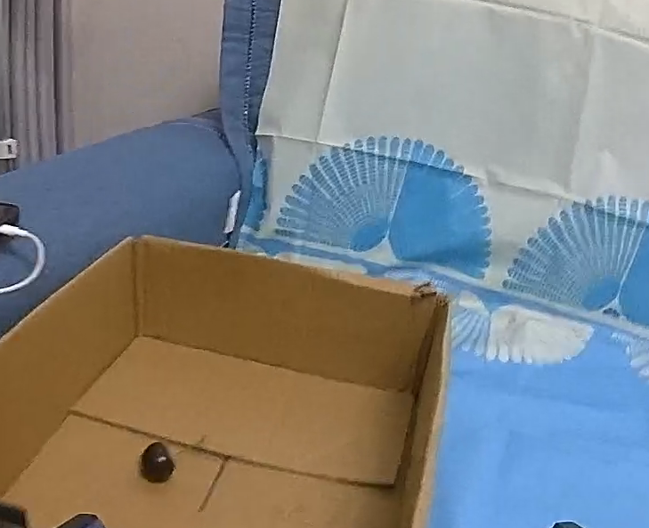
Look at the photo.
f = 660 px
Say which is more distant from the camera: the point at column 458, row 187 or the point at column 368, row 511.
point at column 458, row 187

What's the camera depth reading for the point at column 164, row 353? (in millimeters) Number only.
575

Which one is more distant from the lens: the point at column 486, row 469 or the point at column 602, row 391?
point at column 602, row 391

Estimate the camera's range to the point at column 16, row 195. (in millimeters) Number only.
565

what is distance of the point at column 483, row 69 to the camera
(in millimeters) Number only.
756

